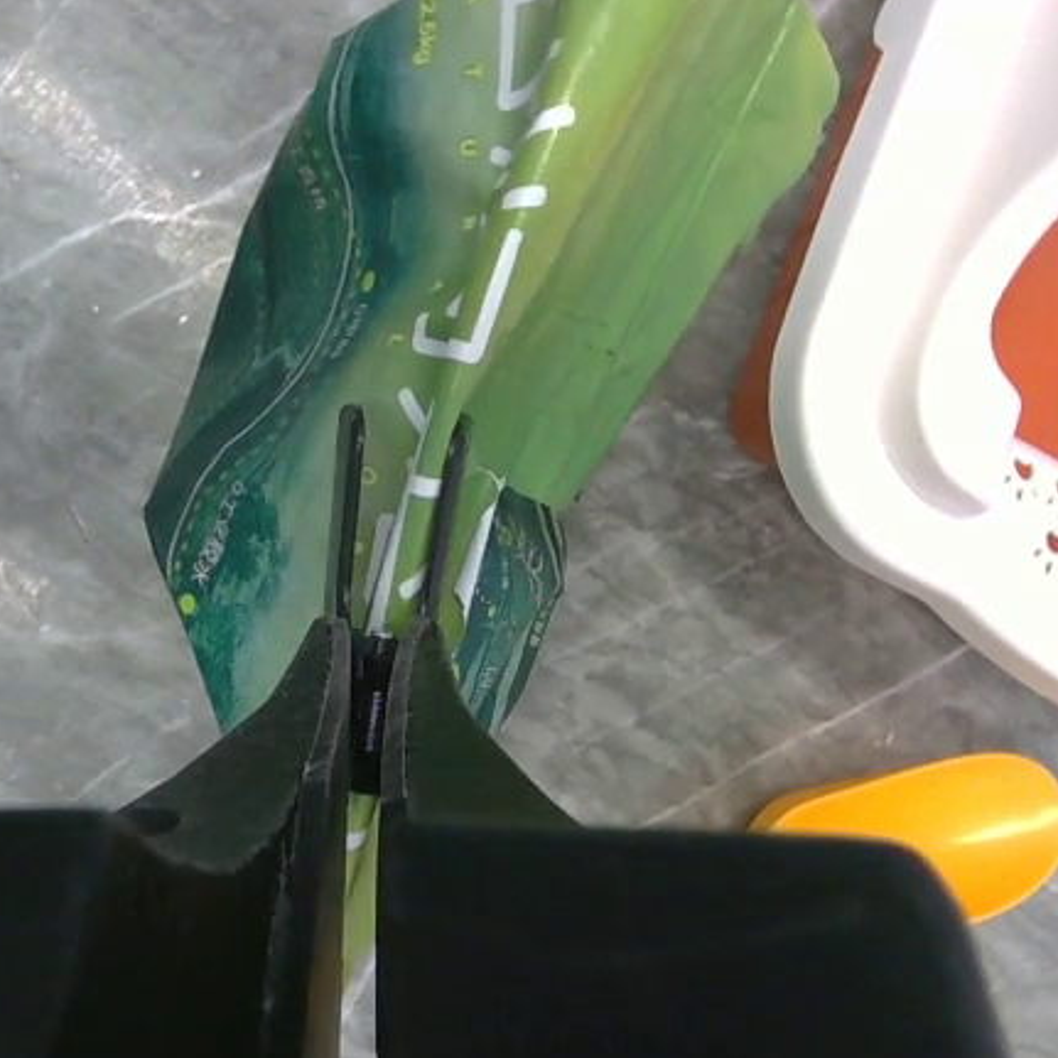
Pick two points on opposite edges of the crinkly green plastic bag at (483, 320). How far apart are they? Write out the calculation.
Actual size: about 10.9 cm
Endpoints: (259, 198), (634, 402)
Size in pixels = sqrt((634 - 259)^2 + (402 - 198)^2) = 427 px
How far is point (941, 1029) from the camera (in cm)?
2.9
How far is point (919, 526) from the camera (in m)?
0.26
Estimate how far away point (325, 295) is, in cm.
23.3
